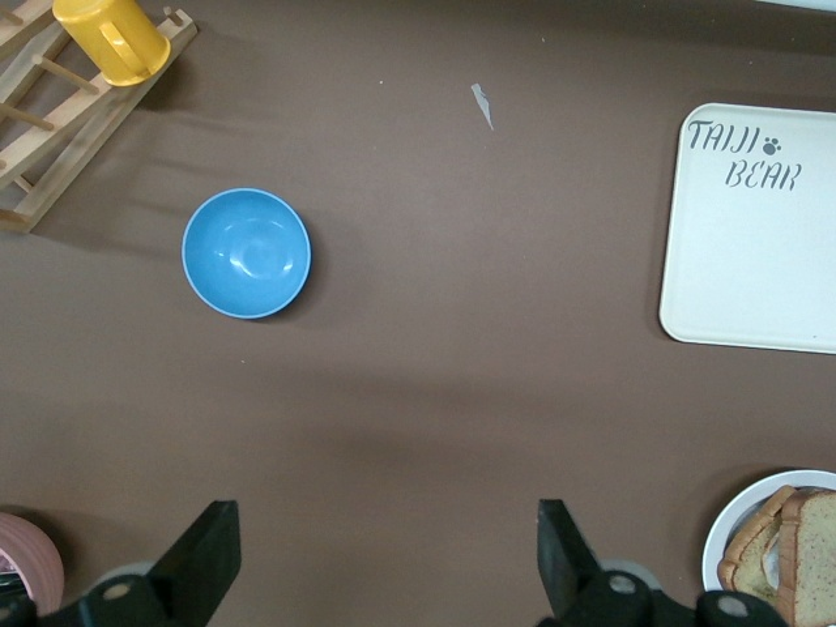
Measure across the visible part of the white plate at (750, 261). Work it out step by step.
Actual size ~ 26.3 cm
Edges: (746, 345), (765, 109)
Size in the image = sqrt((765 - 746)**2 + (345 - 109)**2) = 237 px
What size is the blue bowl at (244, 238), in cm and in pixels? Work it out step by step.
Actual size ~ 13.3 cm
Edges: (200, 207), (292, 299)
Size in the image = sqrt((292 - 200)**2 + (299 - 207)**2) = 130 px
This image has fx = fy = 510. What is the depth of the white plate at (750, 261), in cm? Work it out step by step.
Distance from the camera = focal length * actual size / size in the image = 510 * 26.3 / 237 = 56.6 cm
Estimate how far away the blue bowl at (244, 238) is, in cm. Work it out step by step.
Distance from the camera = focal length * actual size / size in the image = 510 * 13.3 / 130 = 52.2 cm
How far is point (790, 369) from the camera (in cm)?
57.8
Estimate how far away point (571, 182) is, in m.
0.565
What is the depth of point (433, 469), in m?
0.588
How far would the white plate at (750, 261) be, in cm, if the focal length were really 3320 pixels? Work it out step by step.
Distance from the camera = focal length * actual size / size in the image = 3320 * 26.3 / 237 = 368.4 cm
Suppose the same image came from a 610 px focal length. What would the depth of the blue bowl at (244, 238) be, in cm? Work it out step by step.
Distance from the camera = focal length * actual size / size in the image = 610 * 13.3 / 130 = 62.4 cm
